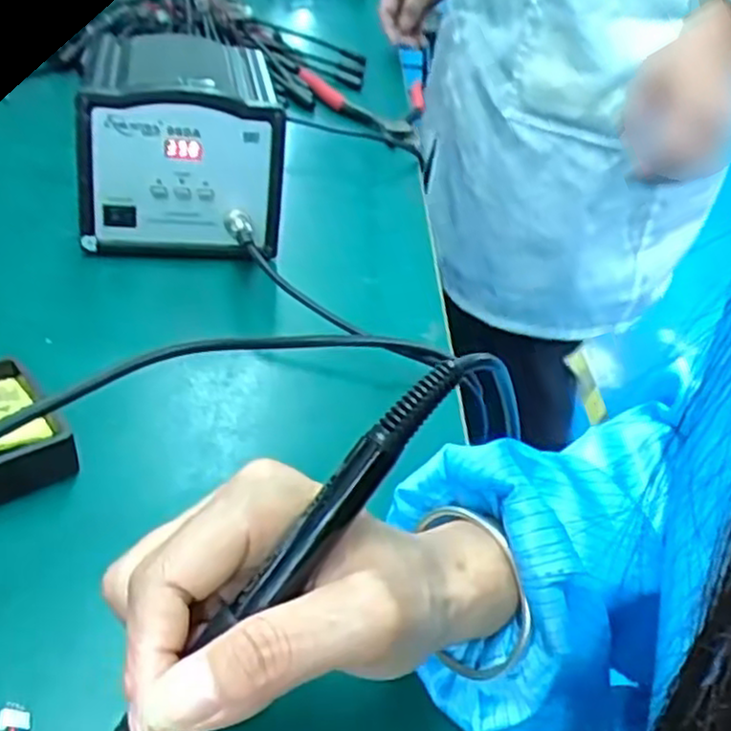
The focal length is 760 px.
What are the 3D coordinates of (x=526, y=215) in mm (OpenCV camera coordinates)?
(172, -160, 808)

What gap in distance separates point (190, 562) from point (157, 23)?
79.6 centimetres

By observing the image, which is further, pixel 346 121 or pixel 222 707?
pixel 346 121

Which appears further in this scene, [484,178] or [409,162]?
[484,178]

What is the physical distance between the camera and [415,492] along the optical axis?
0.993 ft

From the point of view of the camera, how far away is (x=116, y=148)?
1.584ft

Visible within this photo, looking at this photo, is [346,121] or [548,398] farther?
[548,398]

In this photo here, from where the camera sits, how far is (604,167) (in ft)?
2.523

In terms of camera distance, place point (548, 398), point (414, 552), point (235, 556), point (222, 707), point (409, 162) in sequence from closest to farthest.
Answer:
point (222, 707)
point (235, 556)
point (414, 552)
point (409, 162)
point (548, 398)

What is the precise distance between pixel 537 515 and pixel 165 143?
0.357 meters

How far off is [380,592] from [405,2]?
909 millimetres

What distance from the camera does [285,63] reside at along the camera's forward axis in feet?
2.841

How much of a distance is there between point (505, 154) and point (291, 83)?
248 mm

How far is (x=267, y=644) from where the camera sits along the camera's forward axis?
0.194 metres

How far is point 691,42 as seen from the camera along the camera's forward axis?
0.658m

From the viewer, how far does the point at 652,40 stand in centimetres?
73.0

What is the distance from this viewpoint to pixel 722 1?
0.640m

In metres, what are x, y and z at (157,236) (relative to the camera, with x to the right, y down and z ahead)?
(-0.141, -0.087, 0.514)

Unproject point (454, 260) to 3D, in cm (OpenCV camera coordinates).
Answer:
(10.1, -11.8, 85.2)

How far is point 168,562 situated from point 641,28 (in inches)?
27.66

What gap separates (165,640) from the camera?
20.1 cm

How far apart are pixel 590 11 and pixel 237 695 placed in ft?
2.278

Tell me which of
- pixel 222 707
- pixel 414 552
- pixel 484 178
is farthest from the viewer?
pixel 484 178
